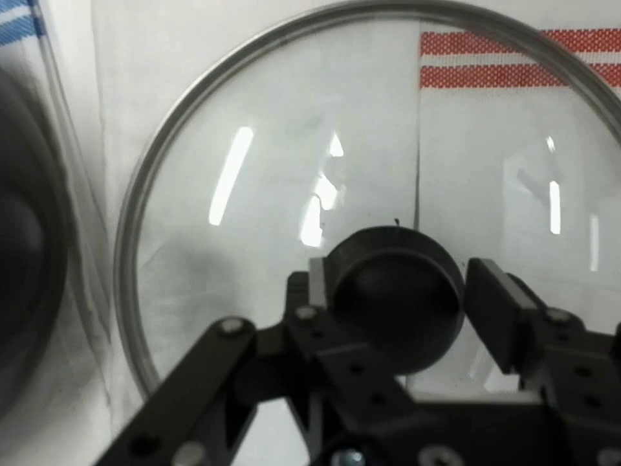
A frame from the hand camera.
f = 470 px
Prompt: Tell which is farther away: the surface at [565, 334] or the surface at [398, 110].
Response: the surface at [398, 110]

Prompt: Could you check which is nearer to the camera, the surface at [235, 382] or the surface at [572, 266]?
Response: the surface at [235, 382]

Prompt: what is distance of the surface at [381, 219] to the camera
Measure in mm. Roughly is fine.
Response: 215 mm

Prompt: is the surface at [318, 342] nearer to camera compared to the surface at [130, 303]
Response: yes

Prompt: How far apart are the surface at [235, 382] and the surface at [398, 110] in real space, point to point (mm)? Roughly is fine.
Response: 150 mm

